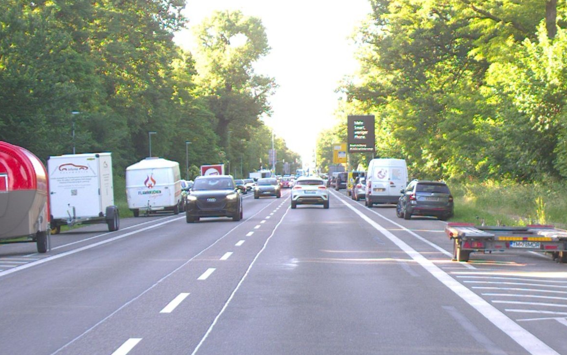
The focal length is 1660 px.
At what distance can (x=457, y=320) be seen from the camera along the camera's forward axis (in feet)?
58.2

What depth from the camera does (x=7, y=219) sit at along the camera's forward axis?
35495mm

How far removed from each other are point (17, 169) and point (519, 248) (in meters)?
12.3

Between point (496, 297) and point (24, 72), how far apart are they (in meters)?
51.2

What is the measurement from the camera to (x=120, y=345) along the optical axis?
1510 cm

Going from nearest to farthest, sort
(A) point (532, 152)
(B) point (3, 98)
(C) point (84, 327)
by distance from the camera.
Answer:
(C) point (84, 327) < (B) point (3, 98) < (A) point (532, 152)

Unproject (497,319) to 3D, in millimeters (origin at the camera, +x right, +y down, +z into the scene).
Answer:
(2332, 1537, 18036)

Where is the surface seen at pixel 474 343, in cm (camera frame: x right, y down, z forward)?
(176, 152, 1534)

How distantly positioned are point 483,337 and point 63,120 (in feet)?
194

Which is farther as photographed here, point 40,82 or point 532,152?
point 532,152

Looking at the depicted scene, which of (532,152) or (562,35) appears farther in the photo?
(532,152)

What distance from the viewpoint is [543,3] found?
73900mm

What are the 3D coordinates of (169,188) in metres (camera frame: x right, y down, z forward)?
(-4.96, 0.50, 72.41)

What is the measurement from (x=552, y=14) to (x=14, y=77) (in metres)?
24.1

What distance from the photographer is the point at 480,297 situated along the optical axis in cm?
2136

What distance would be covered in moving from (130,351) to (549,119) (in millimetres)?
52555

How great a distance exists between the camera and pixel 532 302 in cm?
2028

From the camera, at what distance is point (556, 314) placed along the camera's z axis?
18.7 m

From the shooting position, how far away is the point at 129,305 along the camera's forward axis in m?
19.9

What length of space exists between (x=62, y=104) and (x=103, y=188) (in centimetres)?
2585

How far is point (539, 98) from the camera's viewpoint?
212 ft

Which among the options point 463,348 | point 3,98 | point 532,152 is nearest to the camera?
point 463,348

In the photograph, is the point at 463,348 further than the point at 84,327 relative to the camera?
No
